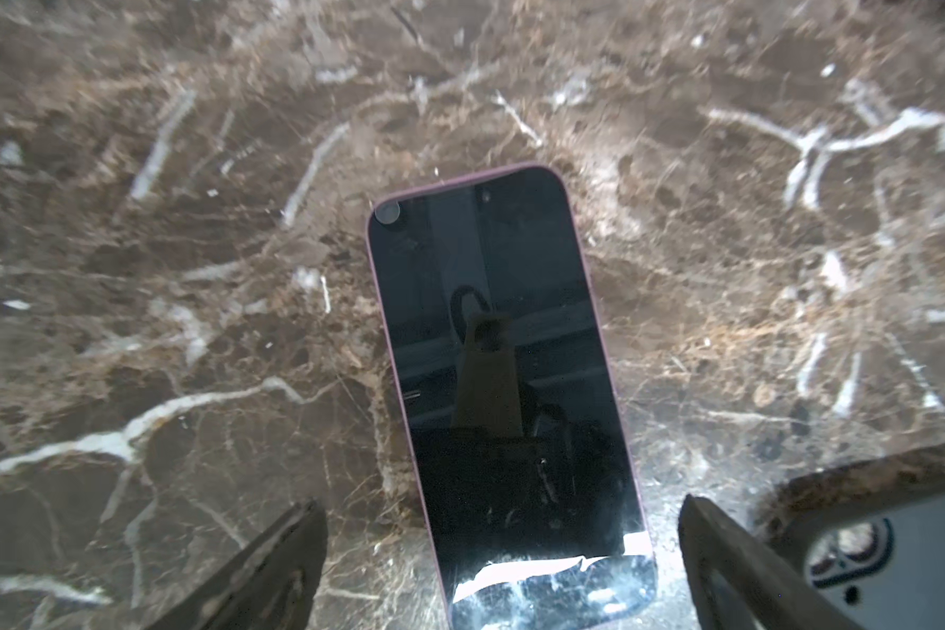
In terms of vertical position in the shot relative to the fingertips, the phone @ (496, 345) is further up.
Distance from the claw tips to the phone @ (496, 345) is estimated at 0.051 metres.
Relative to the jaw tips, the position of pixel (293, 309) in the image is higher.
